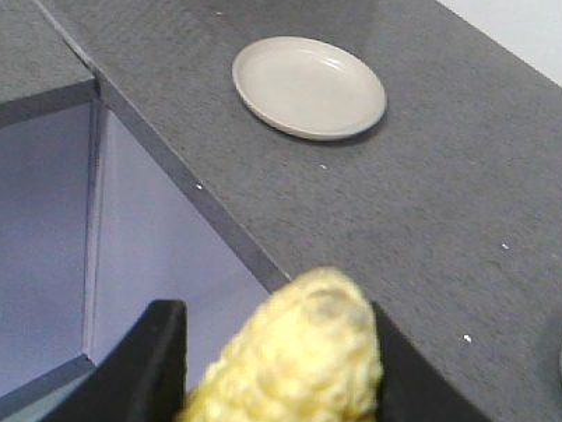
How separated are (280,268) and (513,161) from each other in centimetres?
37.4

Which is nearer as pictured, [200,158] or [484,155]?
[200,158]

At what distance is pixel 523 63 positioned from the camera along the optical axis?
3.470 ft

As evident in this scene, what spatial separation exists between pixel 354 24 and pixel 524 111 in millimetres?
274

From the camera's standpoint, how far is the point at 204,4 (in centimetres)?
97.6

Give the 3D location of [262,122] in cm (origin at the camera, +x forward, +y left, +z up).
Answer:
(83.0, 2.2, 10.7)

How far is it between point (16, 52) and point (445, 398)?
2.723 ft

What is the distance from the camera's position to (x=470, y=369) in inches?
25.89

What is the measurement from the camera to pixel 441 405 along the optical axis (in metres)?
0.089

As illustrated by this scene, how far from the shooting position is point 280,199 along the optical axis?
2.470 feet

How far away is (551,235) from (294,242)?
1.014 feet

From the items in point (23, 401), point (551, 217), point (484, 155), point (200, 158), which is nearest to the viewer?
point (200, 158)

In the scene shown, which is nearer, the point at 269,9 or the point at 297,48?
the point at 297,48

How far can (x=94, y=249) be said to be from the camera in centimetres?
111.7

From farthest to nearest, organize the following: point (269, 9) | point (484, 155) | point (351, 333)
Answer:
point (269, 9), point (484, 155), point (351, 333)

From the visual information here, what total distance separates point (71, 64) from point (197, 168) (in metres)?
0.217

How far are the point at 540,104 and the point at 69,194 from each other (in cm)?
68.3

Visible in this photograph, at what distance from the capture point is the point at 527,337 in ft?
2.290

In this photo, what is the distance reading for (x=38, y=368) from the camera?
1.290 meters

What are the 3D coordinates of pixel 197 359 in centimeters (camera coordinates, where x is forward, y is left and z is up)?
(93.6, 11.0, -19.9)

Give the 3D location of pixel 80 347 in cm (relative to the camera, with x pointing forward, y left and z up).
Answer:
(135.3, 38.7, -26.3)

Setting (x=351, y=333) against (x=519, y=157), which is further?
(x=519, y=157)

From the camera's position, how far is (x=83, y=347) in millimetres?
1355
